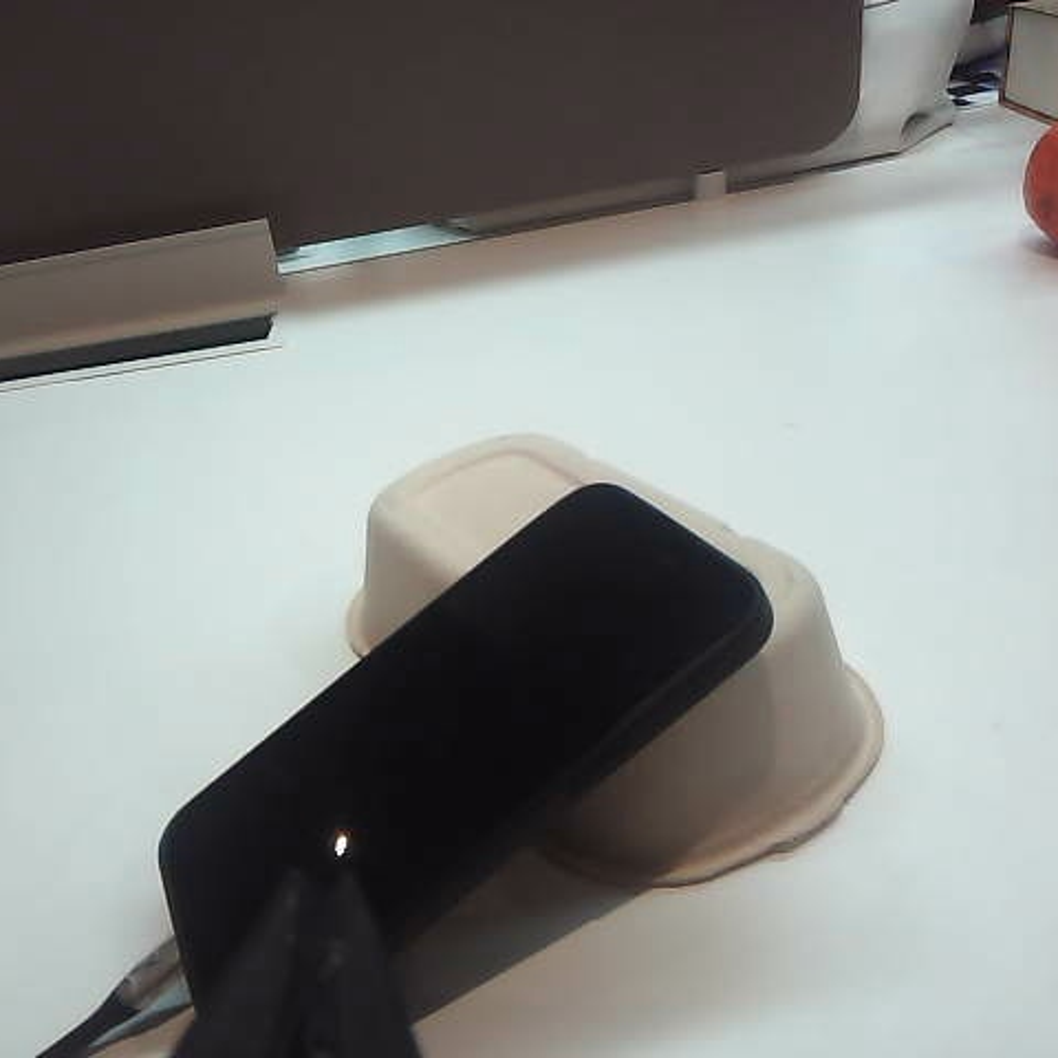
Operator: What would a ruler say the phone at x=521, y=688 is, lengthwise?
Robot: 6.4 inches
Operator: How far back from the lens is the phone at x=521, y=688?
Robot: 9.7 inches
